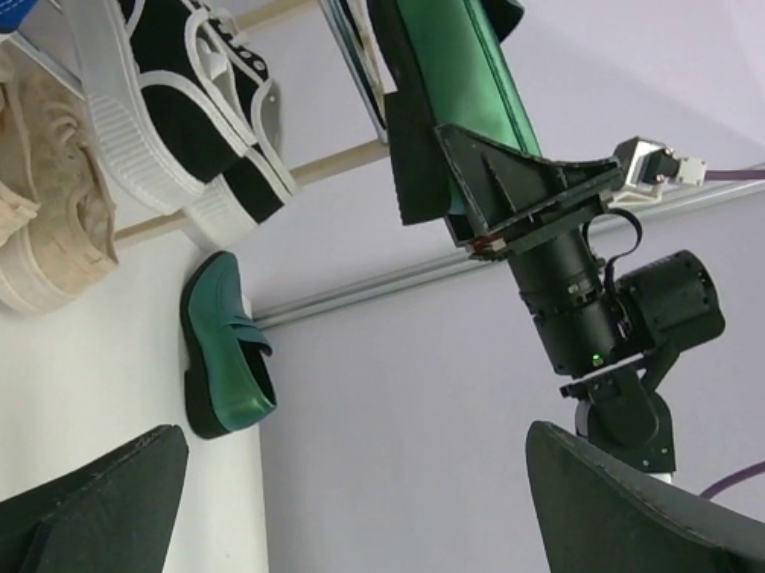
Left or right of the gripper: the black sneaker seen at (154, 61)?
[A] left
[B] right
[A] left
Approach-axis distance from fingertips to the black sneaker seen at (154, 61), please.
[A] 4 cm
[B] 14 cm
[C] 7 cm
[D] 28 cm
[D] 28 cm
